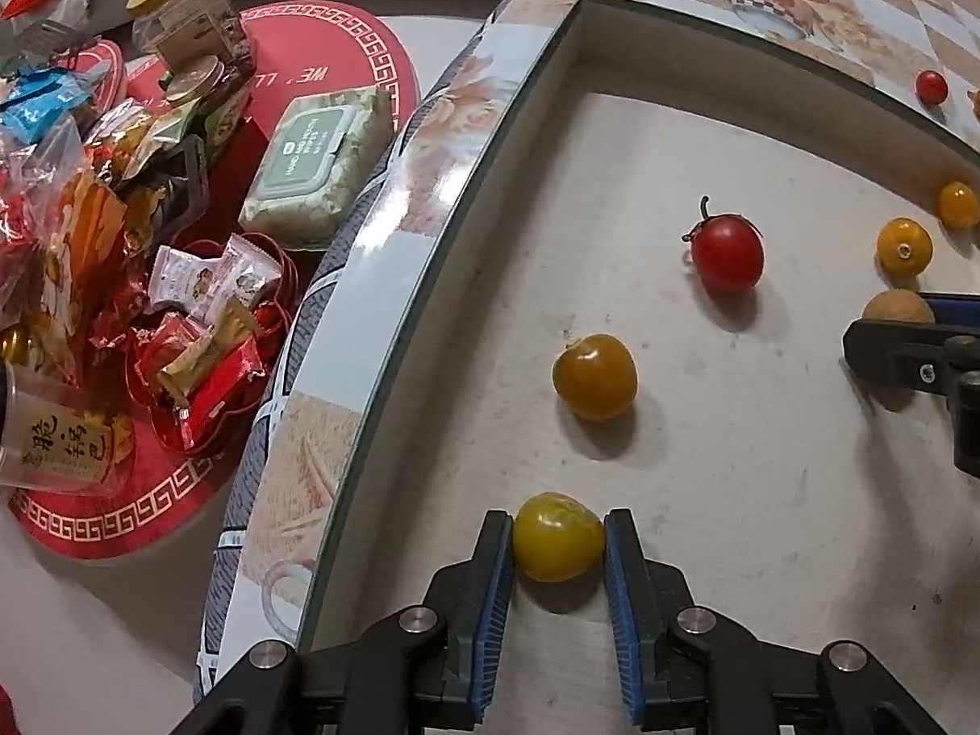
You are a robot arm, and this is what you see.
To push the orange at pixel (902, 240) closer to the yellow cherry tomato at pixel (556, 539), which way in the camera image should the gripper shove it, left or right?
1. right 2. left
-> 2.
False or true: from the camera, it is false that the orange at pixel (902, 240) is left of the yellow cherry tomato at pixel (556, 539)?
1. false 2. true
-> 2.
